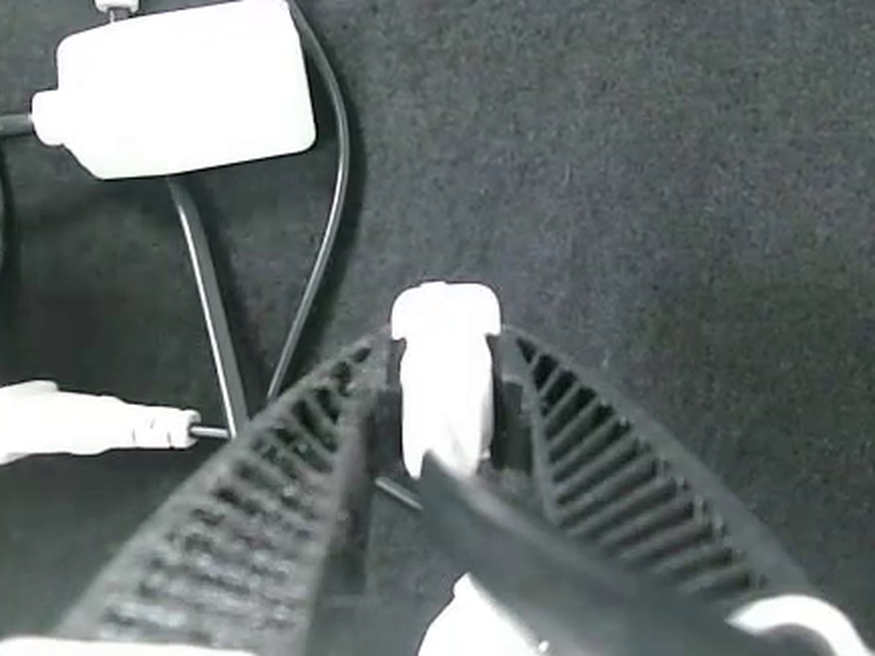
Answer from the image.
Pretend the robot grabs the white socket and brings it to the white two-prong plug. Does the gripper carry it left or right in the frame? Answer in JSON. Answer: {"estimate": "right"}
Moving the white two-prong plug toward the white socket: up or down, as seen in the picture? Answer in JSON. Answer: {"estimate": "up"}
From this view, does the white socket appear wider than 2 cm? Answer in JSON. Answer: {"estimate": true}
Would carrying the white two-prong plug to the white socket move it farther from the camera or closer to the camera? Answer in JSON. Answer: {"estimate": "farther"}
